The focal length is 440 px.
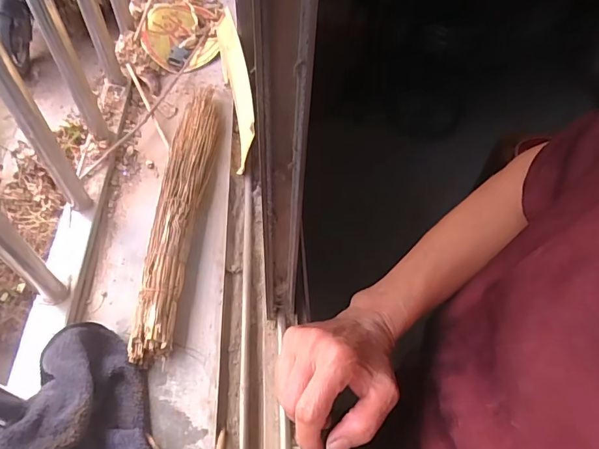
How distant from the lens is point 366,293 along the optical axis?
1.297ft

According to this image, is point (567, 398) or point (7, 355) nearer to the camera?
point (567, 398)

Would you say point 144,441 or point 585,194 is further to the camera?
point 144,441

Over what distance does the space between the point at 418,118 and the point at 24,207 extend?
4.845 feet

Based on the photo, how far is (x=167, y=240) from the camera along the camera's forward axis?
439 mm

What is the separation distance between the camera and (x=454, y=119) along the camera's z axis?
6.103 ft

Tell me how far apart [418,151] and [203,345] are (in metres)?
1.73

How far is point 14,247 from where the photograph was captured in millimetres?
355

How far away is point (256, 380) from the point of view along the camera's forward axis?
0.38 m

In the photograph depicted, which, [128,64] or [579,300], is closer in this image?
[579,300]

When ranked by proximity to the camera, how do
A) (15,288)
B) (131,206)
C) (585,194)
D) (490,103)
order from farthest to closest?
(490,103), (15,288), (131,206), (585,194)

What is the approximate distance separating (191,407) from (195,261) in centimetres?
14.0

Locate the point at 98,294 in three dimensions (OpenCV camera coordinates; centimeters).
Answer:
(-20.4, 7.1, 44.6)

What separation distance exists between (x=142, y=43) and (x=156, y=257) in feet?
1.21

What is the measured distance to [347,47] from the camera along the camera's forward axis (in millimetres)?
1483

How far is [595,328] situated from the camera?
8.76 inches

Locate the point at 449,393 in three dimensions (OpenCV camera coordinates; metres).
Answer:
(0.114, 0.129, 0.334)

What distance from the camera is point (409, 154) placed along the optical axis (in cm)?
195.8

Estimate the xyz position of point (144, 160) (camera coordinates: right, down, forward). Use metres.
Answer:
(-0.195, -0.080, 0.550)

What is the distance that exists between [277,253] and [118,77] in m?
0.41

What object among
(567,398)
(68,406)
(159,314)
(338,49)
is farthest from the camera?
(338,49)

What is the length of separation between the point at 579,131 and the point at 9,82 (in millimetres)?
453

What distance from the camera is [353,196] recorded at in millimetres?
2119
